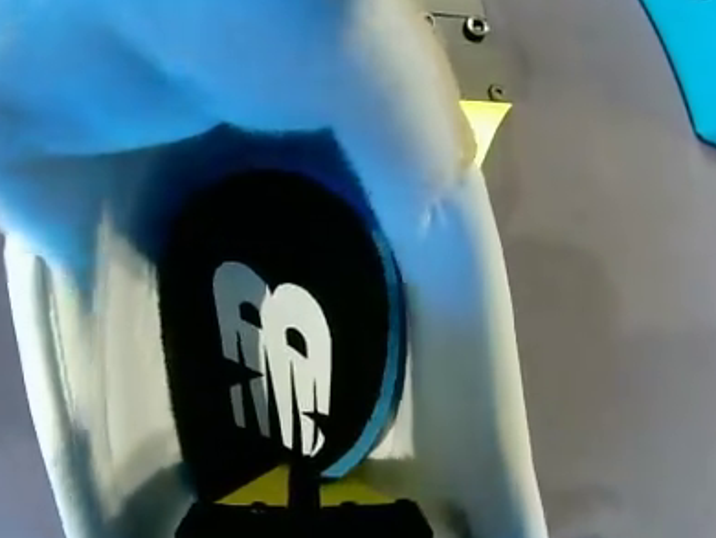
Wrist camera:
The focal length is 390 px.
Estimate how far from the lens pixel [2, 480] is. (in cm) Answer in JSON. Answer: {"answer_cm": 10.7}
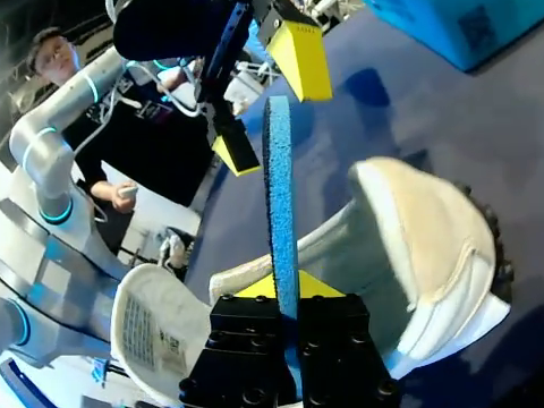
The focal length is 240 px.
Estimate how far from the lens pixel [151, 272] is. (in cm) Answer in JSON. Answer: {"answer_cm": 10.7}
